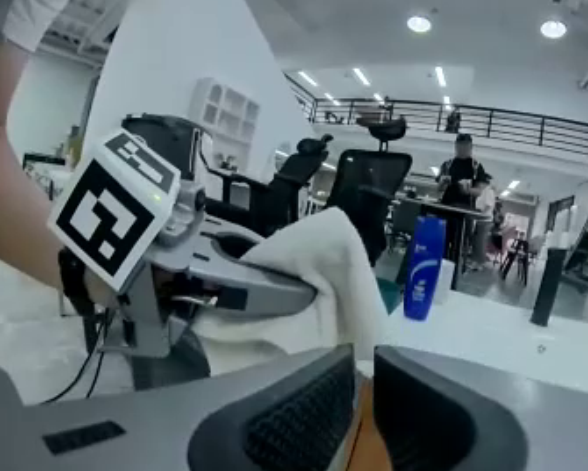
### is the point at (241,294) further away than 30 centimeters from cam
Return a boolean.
false

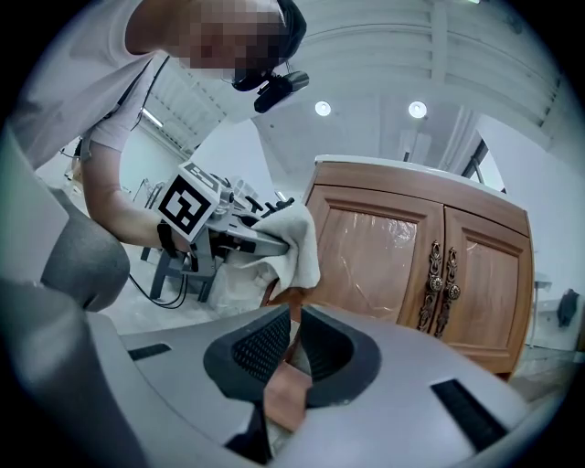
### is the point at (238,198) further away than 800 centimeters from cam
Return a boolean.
false

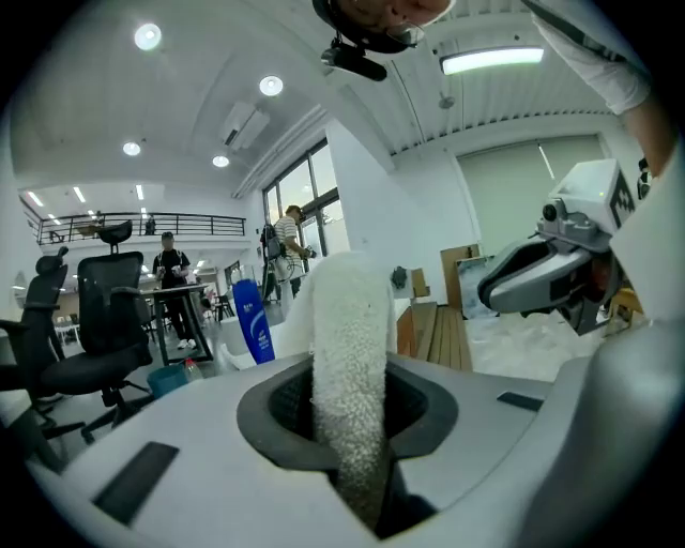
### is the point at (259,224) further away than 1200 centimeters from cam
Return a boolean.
false

